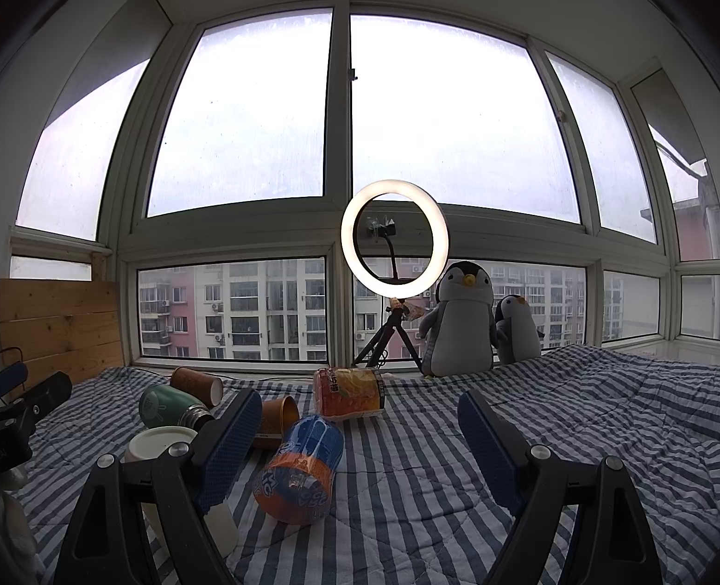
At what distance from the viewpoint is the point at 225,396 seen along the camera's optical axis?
48.1 cm

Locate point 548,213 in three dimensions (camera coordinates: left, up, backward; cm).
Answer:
(-65.1, 28.6, -80.9)

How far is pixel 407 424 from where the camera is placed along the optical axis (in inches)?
15.33

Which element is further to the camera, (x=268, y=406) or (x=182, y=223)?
(x=182, y=223)

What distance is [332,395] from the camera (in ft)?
1.251

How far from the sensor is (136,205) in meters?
0.679

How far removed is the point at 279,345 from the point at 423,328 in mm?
394

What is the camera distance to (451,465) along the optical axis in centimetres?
26.8

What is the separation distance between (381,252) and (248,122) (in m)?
0.587

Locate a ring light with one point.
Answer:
(394,238)

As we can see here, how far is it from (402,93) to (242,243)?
0.698 metres

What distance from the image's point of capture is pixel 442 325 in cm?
66.8

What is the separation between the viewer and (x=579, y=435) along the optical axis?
266mm

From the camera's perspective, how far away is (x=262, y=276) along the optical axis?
762 mm

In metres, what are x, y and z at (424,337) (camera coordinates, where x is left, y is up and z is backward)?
(-0.161, -0.111, -0.698)

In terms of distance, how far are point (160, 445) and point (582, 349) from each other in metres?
0.826

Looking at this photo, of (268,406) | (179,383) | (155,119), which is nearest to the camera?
(268,406)

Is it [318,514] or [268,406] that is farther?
[268,406]
